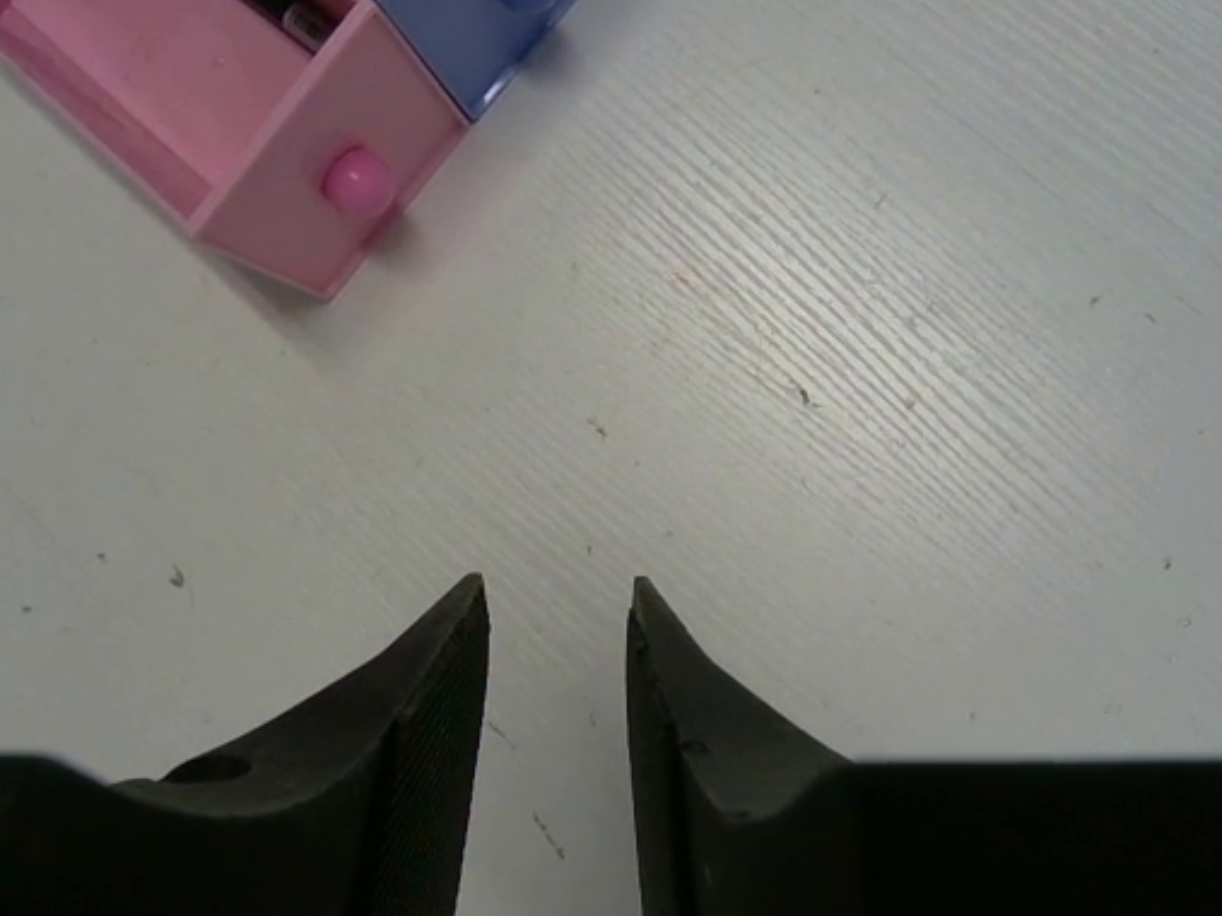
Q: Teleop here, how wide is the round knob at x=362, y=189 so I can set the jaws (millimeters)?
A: 19 mm
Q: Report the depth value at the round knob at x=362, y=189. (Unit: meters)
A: 0.264 m
